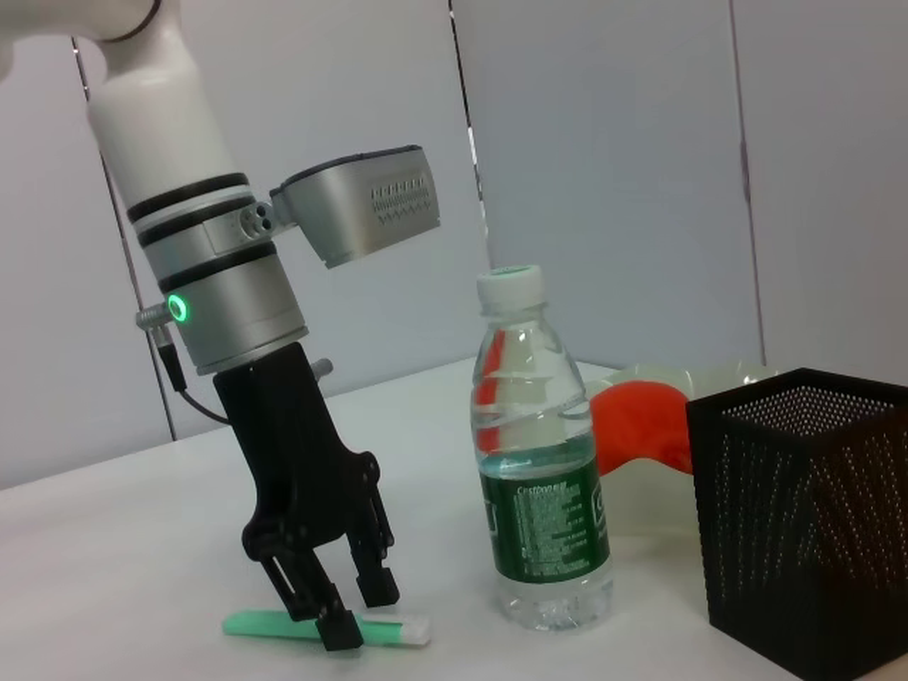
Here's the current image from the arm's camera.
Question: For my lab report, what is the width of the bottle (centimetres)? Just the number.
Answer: 5.7

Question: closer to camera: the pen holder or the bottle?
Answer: pen holder

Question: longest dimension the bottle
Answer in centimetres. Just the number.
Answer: 17.9

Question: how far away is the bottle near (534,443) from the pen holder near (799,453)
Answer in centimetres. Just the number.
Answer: 11.9

